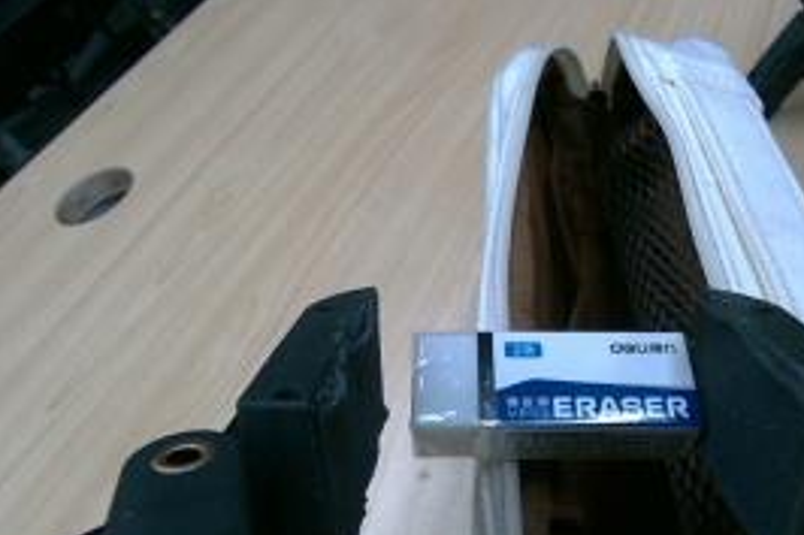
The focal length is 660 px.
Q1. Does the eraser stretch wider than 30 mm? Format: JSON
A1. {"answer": false}

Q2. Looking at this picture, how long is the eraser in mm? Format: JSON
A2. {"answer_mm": 44}

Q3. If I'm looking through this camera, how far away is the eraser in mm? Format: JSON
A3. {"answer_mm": 99}

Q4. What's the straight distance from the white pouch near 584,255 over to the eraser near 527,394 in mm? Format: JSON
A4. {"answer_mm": 93}

